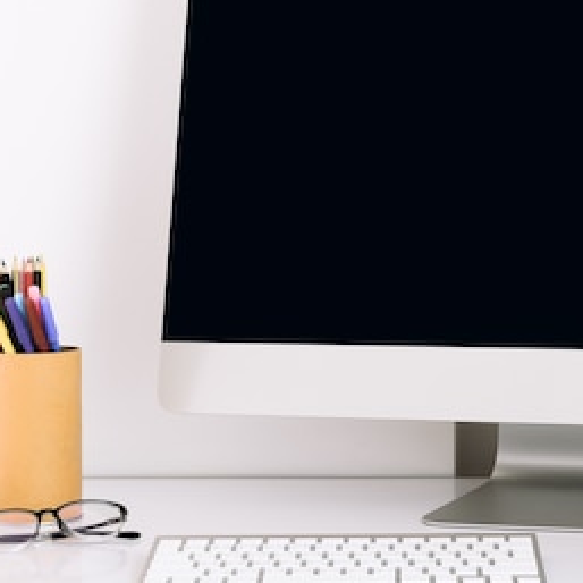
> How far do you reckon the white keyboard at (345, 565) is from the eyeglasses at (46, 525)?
0.28 m
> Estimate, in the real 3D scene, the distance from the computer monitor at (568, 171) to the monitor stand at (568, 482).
0.27 m
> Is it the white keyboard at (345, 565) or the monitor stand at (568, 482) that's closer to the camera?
the white keyboard
